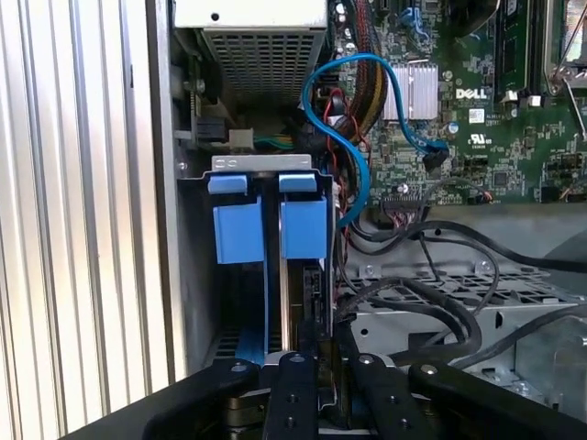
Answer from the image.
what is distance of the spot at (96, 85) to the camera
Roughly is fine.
30 cm

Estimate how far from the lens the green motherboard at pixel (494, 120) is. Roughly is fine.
30 cm

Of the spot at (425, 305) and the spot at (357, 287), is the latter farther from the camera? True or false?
true

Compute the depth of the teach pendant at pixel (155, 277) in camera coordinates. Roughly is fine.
I can't see the teach pendant here.

